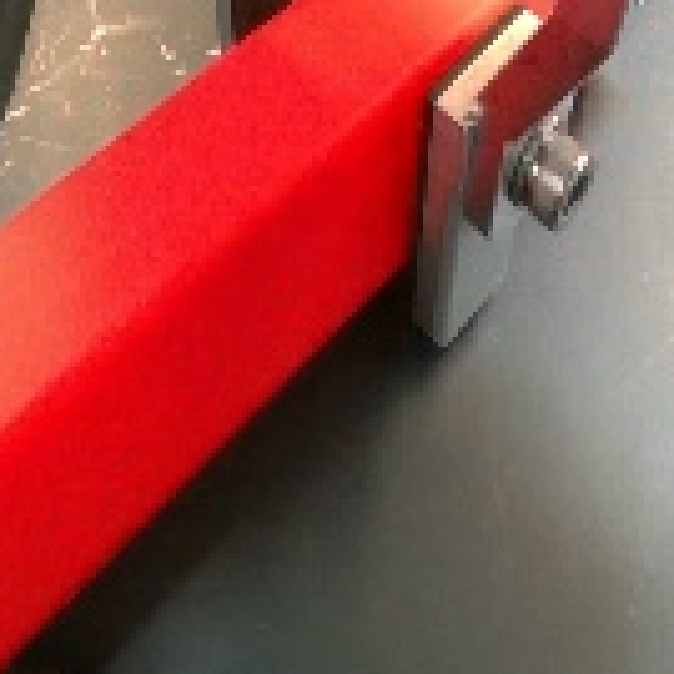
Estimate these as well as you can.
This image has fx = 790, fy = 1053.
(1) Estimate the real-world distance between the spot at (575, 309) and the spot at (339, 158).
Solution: 53 mm or so.
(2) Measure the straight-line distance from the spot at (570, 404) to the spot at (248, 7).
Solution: They're about 87 mm apart.
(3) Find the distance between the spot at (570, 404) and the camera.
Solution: It's roughly 140 mm from the lens.
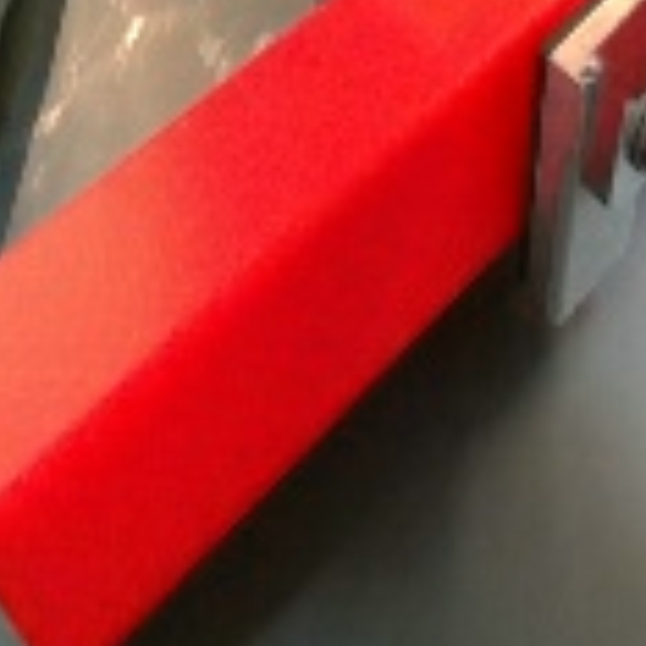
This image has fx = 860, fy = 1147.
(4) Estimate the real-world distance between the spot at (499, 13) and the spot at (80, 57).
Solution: 94 mm or so.
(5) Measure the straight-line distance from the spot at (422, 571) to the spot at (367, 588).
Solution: They're about 9 mm apart.
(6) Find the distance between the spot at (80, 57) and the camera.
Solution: It's roughly 183 mm from the lens.
